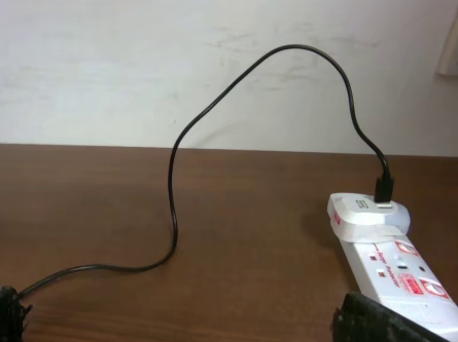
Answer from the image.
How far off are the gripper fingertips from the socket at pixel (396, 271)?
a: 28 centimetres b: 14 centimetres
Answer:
a
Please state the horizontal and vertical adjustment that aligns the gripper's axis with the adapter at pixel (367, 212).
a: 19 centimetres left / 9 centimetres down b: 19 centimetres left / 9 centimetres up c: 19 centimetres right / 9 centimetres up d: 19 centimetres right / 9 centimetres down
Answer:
d
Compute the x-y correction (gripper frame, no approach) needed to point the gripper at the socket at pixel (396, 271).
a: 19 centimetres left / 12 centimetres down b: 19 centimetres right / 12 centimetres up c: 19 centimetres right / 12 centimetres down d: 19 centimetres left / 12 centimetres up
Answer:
c
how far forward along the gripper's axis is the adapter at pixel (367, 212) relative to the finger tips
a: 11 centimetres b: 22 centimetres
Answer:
b
